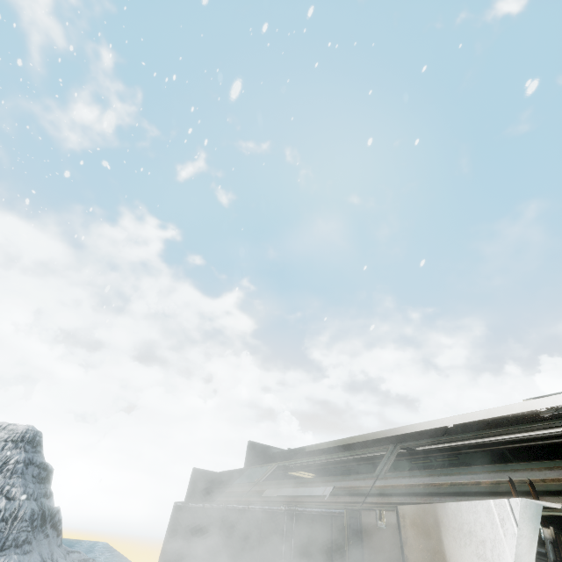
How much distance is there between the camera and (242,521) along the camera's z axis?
16.9 ft

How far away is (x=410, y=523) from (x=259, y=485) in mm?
4601

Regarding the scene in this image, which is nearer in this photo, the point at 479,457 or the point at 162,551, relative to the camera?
the point at 479,457

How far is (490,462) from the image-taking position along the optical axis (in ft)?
21.5

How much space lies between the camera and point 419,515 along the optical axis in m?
2.56

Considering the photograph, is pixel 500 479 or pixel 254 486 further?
pixel 254 486

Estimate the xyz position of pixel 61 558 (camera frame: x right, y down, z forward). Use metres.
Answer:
(-7.10, 8.97, 9.07)

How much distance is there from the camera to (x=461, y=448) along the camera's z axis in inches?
169

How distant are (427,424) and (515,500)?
5.06 m

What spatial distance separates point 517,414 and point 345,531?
3.62 m

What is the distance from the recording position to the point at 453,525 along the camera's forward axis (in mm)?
2199

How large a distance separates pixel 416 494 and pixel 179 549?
661 cm

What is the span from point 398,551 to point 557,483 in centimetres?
170

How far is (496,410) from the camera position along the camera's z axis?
5262mm

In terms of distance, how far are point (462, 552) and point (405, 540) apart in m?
0.74

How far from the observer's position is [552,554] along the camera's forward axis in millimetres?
2191

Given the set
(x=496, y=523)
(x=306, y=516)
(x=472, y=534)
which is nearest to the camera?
(x=496, y=523)

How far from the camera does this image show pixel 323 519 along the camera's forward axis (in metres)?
3.71

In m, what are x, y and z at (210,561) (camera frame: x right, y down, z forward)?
(-1.37, 5.45, 5.46)

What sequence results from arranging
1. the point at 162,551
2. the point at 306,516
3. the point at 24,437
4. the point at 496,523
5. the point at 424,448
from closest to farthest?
the point at 496,523 < the point at 306,516 < the point at 424,448 < the point at 162,551 < the point at 24,437

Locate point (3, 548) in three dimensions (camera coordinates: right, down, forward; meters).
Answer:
(-7.92, 7.64, 8.03)

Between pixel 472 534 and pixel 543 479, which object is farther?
pixel 543 479

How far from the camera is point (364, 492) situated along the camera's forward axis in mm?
3881
